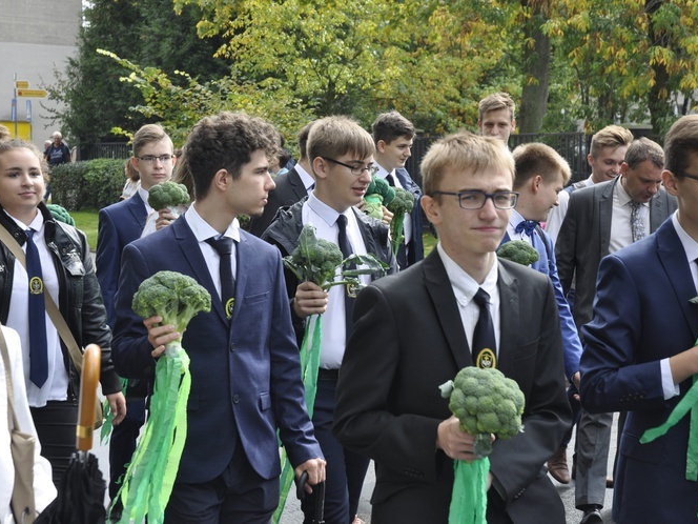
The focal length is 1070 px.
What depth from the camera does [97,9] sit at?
140 feet

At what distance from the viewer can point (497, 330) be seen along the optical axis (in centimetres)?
354

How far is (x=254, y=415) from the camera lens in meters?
4.52

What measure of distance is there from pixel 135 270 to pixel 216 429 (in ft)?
2.54

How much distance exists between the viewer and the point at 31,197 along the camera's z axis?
5.86 metres

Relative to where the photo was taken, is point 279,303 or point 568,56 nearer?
point 279,303

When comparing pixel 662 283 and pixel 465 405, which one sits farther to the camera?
pixel 662 283

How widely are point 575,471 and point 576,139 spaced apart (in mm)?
13782

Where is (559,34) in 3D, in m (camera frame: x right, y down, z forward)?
(4.05, -4.37, 20.55)

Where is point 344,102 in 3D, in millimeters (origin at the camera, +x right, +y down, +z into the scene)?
(-136, -4577, 30734)

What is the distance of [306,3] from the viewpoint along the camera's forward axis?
23.0 meters

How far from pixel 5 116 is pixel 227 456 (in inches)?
2200

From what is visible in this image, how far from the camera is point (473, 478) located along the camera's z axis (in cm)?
325

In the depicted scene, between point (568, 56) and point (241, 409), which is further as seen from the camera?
point (568, 56)

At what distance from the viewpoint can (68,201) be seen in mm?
37281

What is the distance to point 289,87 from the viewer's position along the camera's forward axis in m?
26.1

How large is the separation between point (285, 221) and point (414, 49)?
30451 mm

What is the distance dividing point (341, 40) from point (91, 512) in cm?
2436

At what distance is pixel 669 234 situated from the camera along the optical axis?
411 cm

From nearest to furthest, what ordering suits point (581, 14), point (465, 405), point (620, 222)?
point (465, 405), point (620, 222), point (581, 14)

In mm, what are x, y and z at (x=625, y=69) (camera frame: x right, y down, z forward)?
(5168, -3579, 19953)

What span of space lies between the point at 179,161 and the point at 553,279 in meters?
2.92

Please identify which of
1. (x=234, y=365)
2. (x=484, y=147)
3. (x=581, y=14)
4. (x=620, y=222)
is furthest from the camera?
(x=581, y=14)
